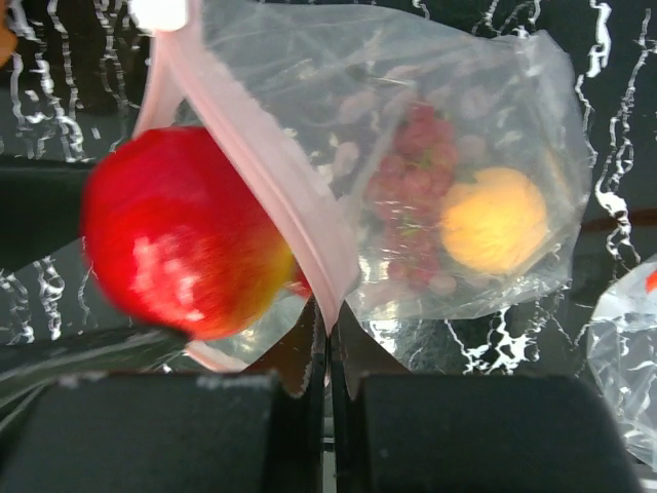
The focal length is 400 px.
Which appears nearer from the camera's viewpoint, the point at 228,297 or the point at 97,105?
the point at 228,297

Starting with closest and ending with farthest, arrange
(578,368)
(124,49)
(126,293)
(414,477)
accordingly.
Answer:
1. (414,477)
2. (126,293)
3. (124,49)
4. (578,368)

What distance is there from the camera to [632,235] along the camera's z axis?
343 mm

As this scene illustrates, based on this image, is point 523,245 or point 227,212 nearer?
point 227,212

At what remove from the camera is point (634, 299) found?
1.102 feet

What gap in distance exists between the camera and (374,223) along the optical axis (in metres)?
0.35

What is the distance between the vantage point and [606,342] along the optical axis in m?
0.35

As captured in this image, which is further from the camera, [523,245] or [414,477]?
[523,245]

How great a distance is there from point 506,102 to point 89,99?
0.37m

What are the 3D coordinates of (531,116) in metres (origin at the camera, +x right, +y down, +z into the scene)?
(0.165, -0.111, 0.331)

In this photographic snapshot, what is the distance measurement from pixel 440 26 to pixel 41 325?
0.50 metres

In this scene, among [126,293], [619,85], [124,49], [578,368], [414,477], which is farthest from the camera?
[578,368]

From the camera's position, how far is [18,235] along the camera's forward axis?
157mm

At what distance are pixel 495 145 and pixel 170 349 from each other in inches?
11.97

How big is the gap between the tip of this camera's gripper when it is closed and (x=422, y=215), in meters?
0.21

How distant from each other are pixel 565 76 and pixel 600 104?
1.43 inches

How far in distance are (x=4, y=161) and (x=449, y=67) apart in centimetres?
30.8

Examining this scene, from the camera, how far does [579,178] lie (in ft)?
1.10

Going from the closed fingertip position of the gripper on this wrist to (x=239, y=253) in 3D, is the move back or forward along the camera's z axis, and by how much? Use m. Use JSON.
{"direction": "back", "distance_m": 0.027}

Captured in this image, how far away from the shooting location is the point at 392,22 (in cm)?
32.5

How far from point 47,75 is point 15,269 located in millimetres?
293

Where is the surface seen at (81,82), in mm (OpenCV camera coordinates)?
(-232, -155, 367)

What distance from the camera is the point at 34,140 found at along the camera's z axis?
386 mm

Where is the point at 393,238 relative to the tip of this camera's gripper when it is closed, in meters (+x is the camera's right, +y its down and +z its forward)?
(0.055, -0.030, 0.200)

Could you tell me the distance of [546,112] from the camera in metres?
0.33

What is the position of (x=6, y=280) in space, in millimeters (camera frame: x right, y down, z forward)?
(-353, 32, 430)

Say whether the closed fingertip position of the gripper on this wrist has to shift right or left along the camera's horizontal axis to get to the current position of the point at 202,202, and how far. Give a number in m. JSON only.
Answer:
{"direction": "left", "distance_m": 0.036}
